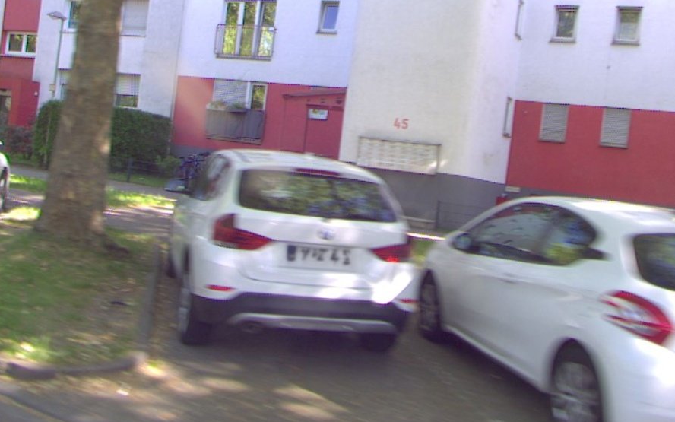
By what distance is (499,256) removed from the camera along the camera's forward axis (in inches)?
241

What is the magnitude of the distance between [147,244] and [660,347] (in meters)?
7.65

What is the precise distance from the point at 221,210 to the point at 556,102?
1758 centimetres

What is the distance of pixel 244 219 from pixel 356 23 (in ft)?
49.1

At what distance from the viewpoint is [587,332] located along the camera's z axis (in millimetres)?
4473

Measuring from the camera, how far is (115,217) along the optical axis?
44.2 feet

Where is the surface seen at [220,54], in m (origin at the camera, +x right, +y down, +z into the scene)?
(-4.09, -5.33, 26.44)

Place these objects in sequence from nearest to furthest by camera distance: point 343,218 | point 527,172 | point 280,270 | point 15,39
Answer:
point 280,270 → point 343,218 → point 527,172 → point 15,39

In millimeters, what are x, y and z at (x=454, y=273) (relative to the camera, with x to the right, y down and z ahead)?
(1021, 521, 6525)

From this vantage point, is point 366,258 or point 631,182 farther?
point 631,182

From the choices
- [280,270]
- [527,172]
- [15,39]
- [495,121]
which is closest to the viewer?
[280,270]

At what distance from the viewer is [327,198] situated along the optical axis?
7040 mm

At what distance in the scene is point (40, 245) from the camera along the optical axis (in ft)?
26.0

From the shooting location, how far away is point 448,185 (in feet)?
59.8

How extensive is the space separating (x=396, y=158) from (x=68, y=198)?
11.6 metres

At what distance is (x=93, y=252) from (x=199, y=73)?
19.5 metres

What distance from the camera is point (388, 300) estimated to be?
18.1 ft

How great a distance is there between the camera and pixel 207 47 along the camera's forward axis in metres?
26.6

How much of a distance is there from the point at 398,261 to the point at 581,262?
54.4 inches

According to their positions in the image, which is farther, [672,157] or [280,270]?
[672,157]

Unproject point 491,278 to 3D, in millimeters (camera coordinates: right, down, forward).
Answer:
(1196, 502, 5794)

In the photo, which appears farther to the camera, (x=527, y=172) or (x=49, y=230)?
(x=527, y=172)

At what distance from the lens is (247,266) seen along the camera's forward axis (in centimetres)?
531
